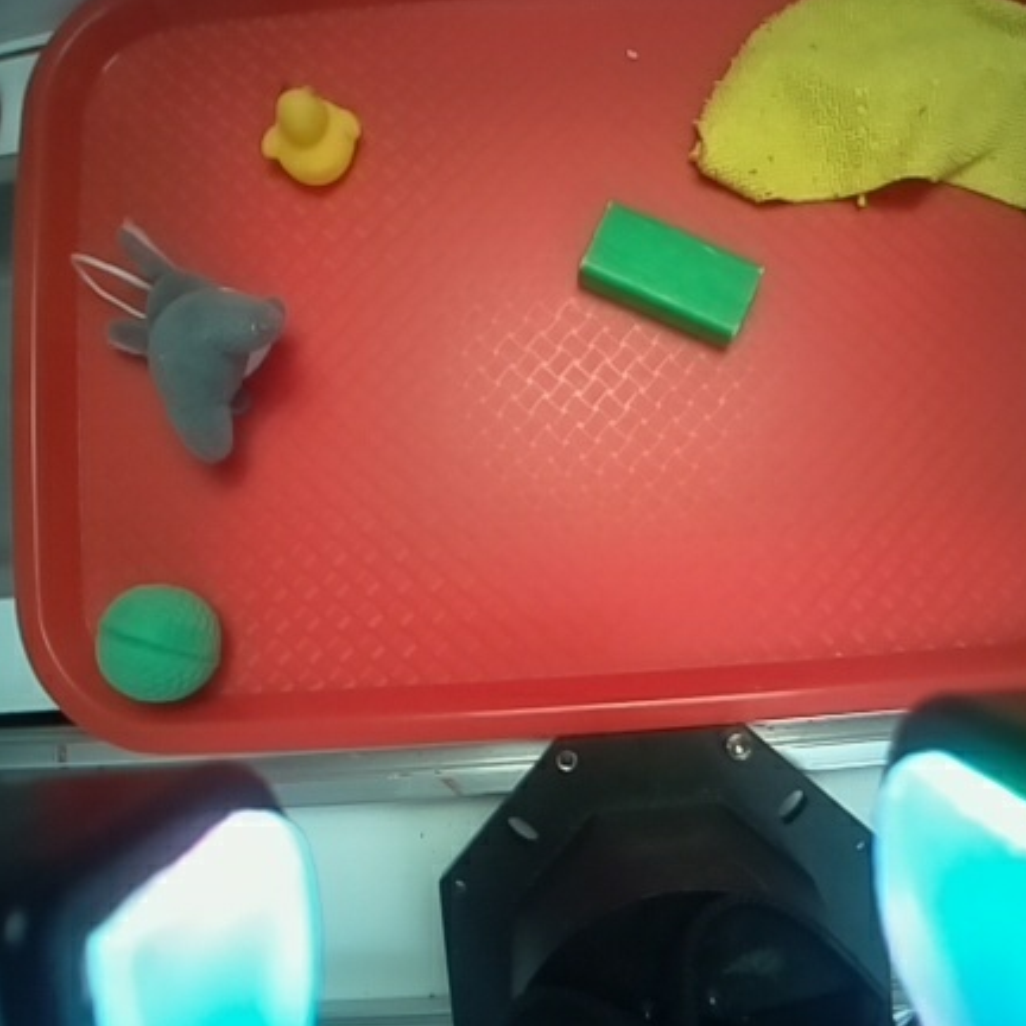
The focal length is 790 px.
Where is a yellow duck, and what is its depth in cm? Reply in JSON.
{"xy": [312, 141], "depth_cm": 27.4}
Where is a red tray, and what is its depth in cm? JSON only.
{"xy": [507, 509], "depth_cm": 28.3}
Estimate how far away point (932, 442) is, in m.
0.288
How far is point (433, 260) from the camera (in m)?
0.288
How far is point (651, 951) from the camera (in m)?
0.182
